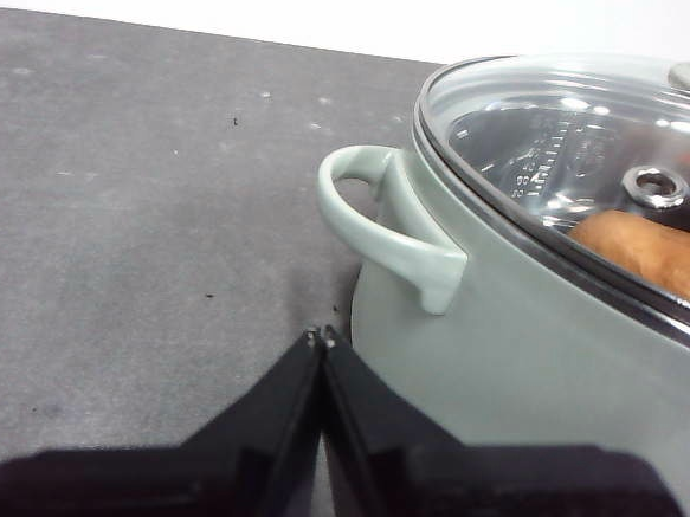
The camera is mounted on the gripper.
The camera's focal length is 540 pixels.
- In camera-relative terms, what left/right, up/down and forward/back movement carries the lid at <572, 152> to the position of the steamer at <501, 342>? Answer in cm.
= left by 8.6, down by 7.9, back by 13.8
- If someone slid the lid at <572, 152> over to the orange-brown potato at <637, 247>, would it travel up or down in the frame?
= down
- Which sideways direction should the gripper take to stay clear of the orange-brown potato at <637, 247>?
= left
